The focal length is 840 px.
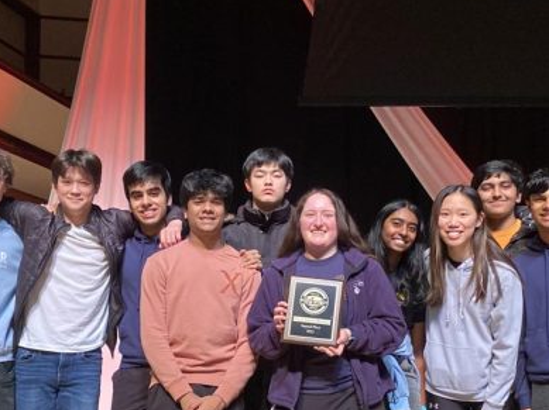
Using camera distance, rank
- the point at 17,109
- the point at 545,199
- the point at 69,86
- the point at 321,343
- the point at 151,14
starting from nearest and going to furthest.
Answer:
the point at 321,343 < the point at 545,199 < the point at 151,14 < the point at 17,109 < the point at 69,86

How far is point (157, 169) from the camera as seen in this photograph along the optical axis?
2.77m

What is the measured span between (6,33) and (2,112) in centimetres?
189

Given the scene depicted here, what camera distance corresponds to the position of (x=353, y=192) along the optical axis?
6018 millimetres

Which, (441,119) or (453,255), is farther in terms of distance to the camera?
(441,119)

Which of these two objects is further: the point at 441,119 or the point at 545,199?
the point at 441,119

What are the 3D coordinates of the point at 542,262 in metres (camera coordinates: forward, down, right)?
(2.57, 0.18, 0.82)

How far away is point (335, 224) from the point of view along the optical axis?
2.40 m

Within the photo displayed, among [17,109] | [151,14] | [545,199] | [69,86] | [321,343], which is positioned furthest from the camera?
[69,86]

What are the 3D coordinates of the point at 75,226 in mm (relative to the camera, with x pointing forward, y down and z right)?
(2648, 69, -626)

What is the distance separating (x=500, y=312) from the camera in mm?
2503

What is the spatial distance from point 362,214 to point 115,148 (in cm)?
202

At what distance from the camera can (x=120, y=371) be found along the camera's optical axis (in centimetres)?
270

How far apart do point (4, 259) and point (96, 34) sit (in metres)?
2.69

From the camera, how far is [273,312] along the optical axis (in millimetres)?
2309

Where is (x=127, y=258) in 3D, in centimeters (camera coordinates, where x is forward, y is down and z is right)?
(274, 18, -48)

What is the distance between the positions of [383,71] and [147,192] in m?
1.82

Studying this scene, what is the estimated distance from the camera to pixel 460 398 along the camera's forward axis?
2.52 meters

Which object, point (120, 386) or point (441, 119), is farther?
point (441, 119)

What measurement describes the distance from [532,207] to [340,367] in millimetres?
789

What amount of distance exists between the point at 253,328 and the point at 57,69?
266 inches

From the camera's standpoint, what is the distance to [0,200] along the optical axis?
262 cm

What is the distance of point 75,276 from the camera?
102 inches
